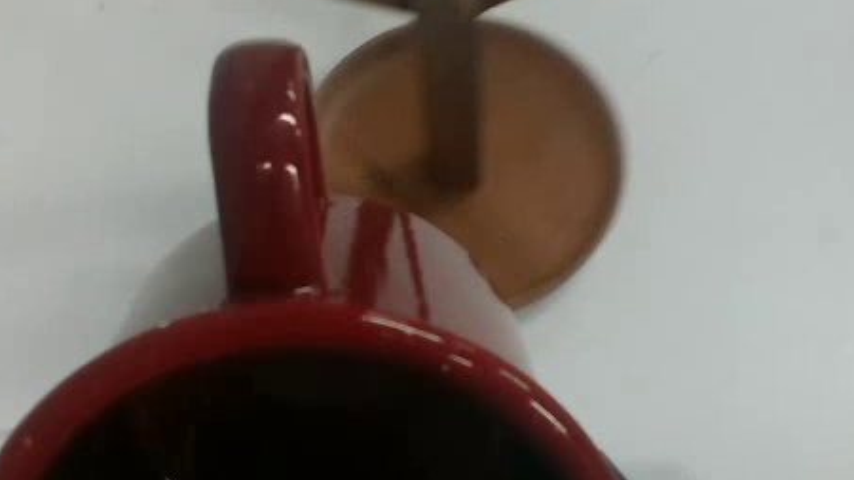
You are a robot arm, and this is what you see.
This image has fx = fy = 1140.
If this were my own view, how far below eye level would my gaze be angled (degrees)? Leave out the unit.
66

